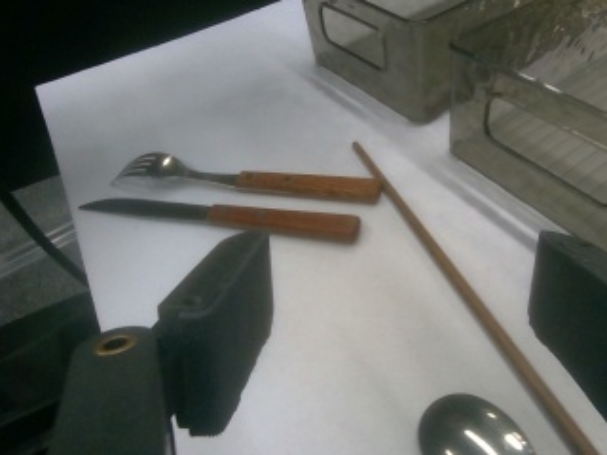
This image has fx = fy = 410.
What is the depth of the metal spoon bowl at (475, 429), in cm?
17.1
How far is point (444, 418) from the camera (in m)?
0.172
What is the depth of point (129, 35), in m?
1.077
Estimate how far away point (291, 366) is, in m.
0.196
